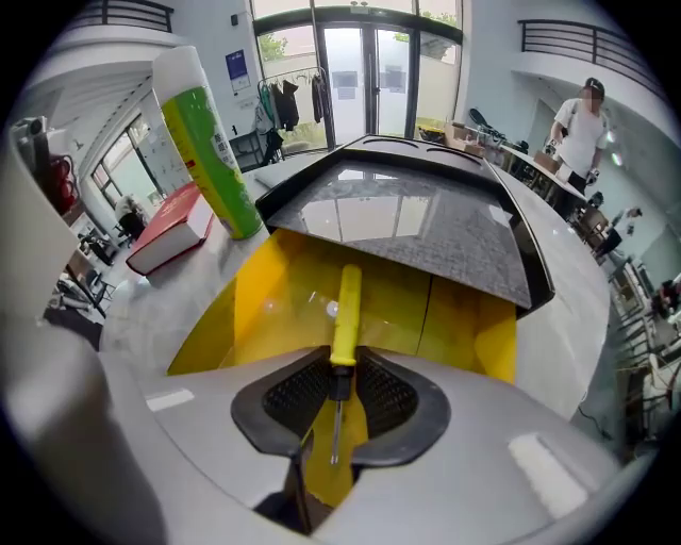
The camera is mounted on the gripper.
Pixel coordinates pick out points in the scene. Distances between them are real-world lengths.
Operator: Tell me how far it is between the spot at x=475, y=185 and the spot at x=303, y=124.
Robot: Around 335.6 cm.
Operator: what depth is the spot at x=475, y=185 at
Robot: That's 13.8 cm.
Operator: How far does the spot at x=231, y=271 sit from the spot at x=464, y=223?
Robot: roughly 24.5 cm
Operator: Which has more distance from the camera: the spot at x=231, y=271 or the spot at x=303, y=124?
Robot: The spot at x=303, y=124, it's more distant.
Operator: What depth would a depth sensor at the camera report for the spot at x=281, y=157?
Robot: 259.2 cm.
